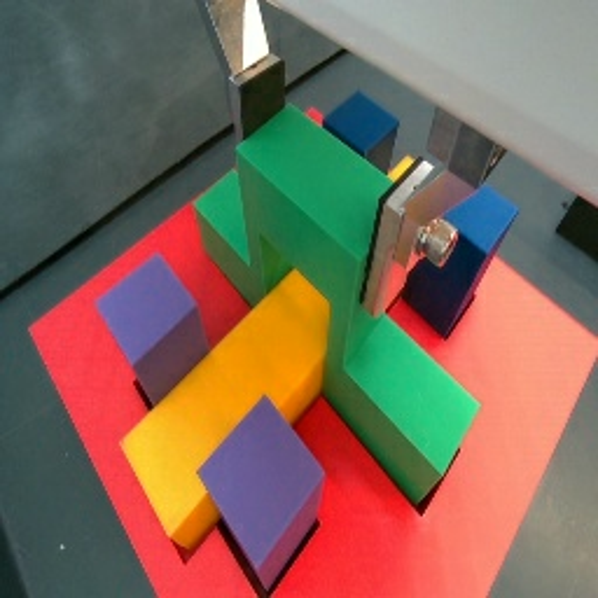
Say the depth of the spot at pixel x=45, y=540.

approx. 20.6cm

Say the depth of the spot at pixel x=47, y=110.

approx. 28.4cm

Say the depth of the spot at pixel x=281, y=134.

approx. 14.7cm

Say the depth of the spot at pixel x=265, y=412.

approx. 12.5cm

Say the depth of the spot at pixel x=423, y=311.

approx. 20.5cm

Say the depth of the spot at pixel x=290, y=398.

approx. 15.8cm

